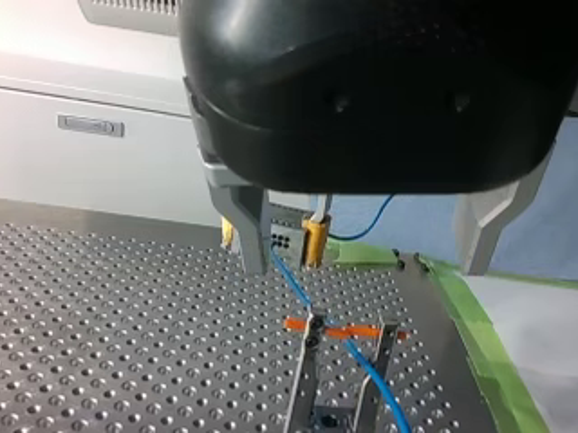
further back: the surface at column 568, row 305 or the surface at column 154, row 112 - the surface at column 154, row 112
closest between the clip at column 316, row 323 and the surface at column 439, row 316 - the clip at column 316, row 323
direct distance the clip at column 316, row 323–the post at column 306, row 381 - 22 millimeters
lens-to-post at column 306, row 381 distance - 182 millimeters
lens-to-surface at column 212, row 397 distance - 378 millimeters
